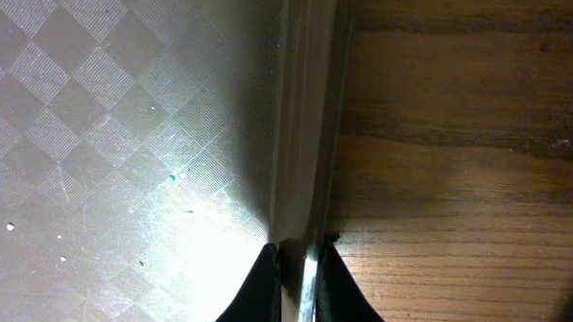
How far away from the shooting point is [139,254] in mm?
100

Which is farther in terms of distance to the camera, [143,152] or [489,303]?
[489,303]

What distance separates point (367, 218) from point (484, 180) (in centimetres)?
3.6

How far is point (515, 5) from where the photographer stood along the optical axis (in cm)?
7.3

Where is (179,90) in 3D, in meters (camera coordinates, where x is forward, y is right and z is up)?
(0.078, -0.027, 0.018)

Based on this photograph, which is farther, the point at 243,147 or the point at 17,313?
the point at 17,313

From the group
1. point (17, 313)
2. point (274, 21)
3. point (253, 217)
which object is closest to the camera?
point (274, 21)

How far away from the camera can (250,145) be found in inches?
3.28

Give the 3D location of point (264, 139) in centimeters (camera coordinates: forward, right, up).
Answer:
(8.3, -0.6, 0.6)

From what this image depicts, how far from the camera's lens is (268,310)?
0.204ft

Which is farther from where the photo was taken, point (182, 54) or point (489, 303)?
point (489, 303)

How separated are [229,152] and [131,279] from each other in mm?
58

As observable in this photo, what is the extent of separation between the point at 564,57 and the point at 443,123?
0.033m

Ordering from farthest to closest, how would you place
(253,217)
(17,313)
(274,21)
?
(17,313) > (253,217) > (274,21)

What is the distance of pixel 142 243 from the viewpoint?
0.098 m

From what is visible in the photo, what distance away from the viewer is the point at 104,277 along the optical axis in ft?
0.342

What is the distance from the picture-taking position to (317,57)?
0.071 m

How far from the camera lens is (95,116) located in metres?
0.082

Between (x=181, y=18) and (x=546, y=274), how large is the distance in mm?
135

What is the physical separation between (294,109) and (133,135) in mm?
44

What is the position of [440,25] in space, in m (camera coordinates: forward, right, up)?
(0.076, 0.038, 0.034)

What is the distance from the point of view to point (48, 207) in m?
0.094

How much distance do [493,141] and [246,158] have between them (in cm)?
6.9
